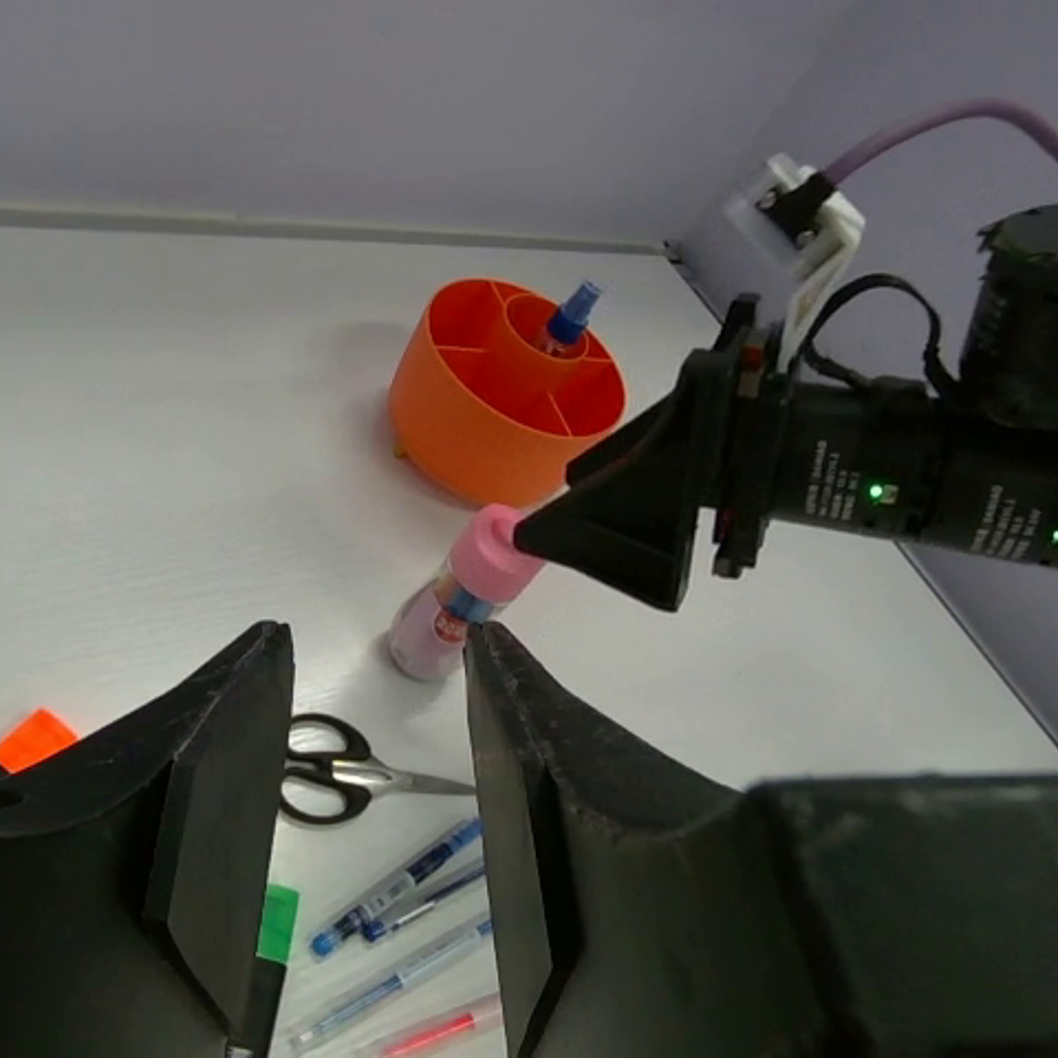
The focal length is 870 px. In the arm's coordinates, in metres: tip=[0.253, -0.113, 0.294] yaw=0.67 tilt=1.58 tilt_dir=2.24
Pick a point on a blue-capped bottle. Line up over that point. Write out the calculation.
Blue-capped bottle: pixel (565, 325)
Spot straight below the gripper: (144, 991)
Error right in the picture ≈ 0.172 m
Error up in the picture ≈ 0.367 m
Picture right, in the arm's axes = (cos(yaw), sin(yaw)) = (cos(0.67), sin(0.67)) = (0.784, 0.621)
Picture up, in the arm's axes = (-sin(yaw), cos(yaw)) = (-0.621, 0.784)
Move = error right × picture right + error up × picture up = 0.172 × (0.784, 0.621) + 0.367 × (-0.621, 0.784) = (-0.093, 0.395) m
Goal = tip + move = (0.253, -0.113) + (-0.093, 0.395) = (0.160, 0.282) m
Distance to move = √((-0.093)² + 0.395²) = 0.406 m
Lined up before the move (within 0.02 m)? 0.406 ≥ 0.02, so no
